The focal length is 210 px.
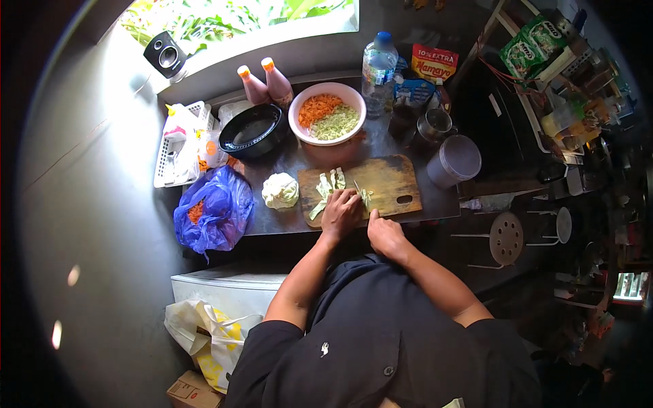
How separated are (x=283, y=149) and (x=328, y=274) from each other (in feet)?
1.374

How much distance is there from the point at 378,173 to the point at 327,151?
0.169 metres

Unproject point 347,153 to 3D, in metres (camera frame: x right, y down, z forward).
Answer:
(0.026, -0.161, 0.621)

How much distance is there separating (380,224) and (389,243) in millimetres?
71

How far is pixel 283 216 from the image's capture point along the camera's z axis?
618 mm

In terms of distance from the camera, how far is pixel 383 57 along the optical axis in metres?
0.448

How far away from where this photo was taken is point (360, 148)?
625mm

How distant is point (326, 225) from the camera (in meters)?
0.567

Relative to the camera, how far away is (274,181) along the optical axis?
567 millimetres

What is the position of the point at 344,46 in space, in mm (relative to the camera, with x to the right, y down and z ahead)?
(15, -486, 495)

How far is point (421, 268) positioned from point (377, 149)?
0.385 meters

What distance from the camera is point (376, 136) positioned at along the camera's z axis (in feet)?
2.100

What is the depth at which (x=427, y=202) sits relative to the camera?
60.8cm

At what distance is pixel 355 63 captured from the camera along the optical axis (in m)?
0.546

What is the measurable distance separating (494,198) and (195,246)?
1355mm

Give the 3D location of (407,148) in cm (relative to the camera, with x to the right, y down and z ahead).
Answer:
(21.8, -18.9, 63.1)

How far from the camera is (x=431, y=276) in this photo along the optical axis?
37.7 cm

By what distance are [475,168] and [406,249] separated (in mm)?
296
